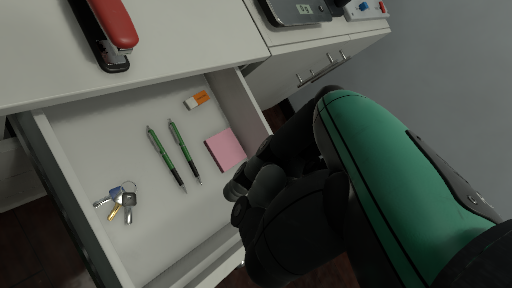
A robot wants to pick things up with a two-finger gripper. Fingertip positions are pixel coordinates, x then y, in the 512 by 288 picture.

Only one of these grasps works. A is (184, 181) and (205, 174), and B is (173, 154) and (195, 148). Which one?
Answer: B

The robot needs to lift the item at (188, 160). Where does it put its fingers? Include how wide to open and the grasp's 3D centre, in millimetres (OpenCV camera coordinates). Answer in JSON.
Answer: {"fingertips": [[177, 154], [192, 148]], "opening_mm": 37, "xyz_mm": [-135, 15, 578]}

